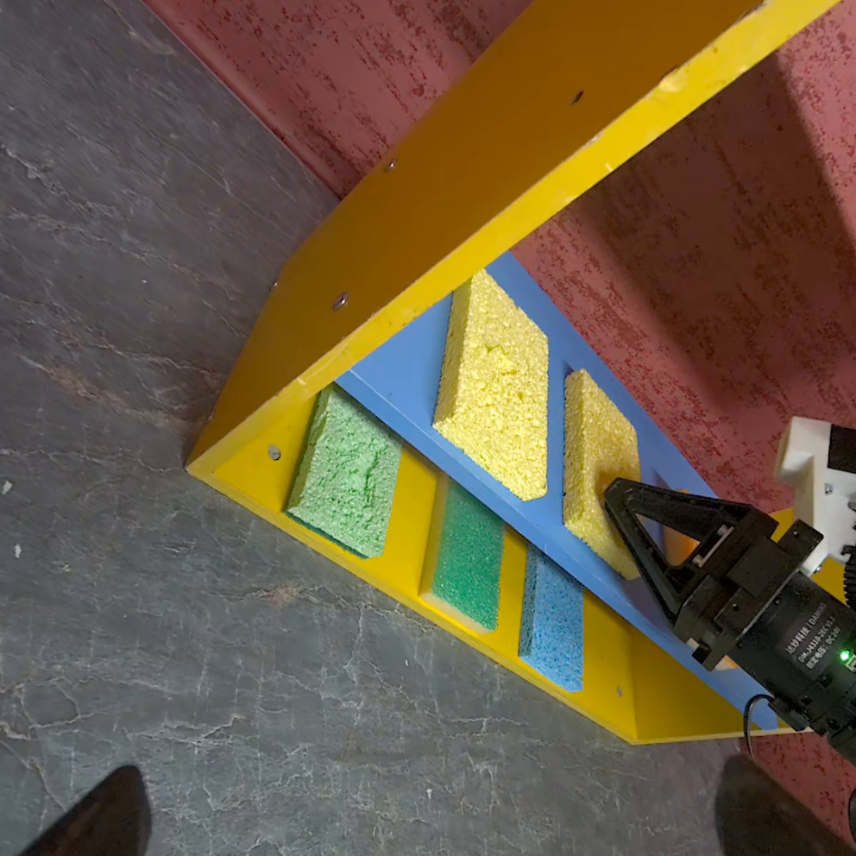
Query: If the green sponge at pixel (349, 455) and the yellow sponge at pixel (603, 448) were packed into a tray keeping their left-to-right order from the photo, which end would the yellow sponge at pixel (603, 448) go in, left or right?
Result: Right
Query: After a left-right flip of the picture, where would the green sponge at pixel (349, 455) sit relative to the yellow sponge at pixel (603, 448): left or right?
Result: Right
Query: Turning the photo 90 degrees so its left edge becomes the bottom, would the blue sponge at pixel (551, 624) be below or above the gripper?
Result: Above
